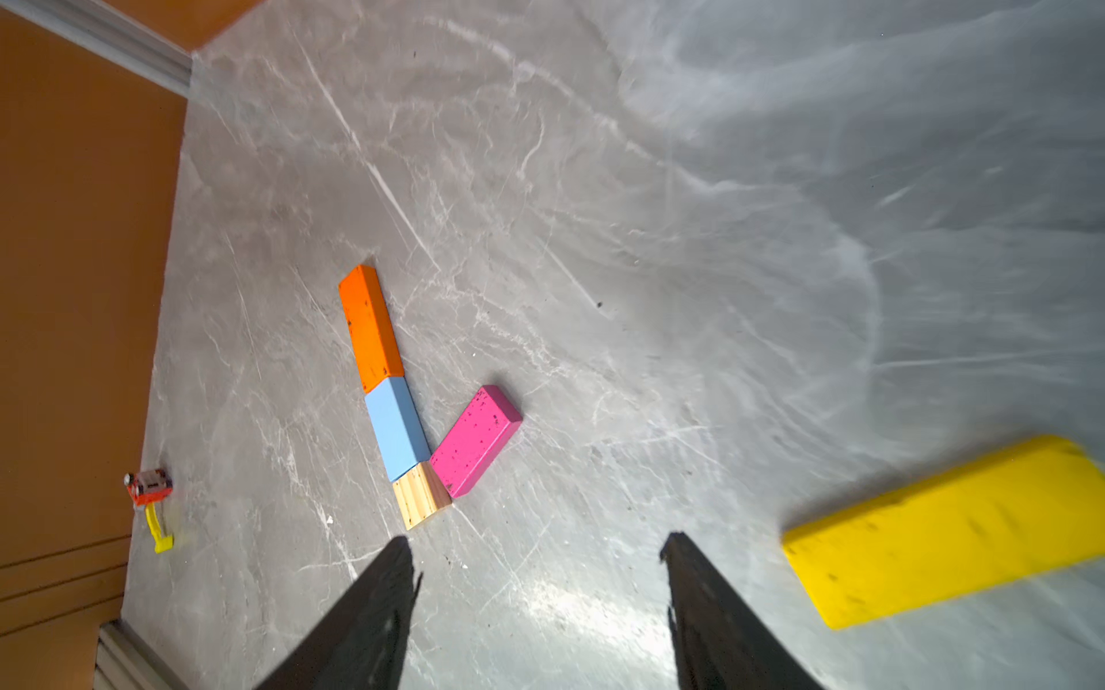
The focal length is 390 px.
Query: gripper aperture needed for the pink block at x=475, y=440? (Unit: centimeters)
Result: It measures about 3.1 centimeters.
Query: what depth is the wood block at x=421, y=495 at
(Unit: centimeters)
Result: Looks like 24.4 centimeters.
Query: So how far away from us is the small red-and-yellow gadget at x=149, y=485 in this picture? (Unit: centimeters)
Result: That's 43.8 centimeters.
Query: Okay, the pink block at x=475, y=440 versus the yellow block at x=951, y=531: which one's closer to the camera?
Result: The yellow block is nearer.
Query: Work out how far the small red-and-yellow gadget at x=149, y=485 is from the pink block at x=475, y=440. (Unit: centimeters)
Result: They're about 46.8 centimeters apart.
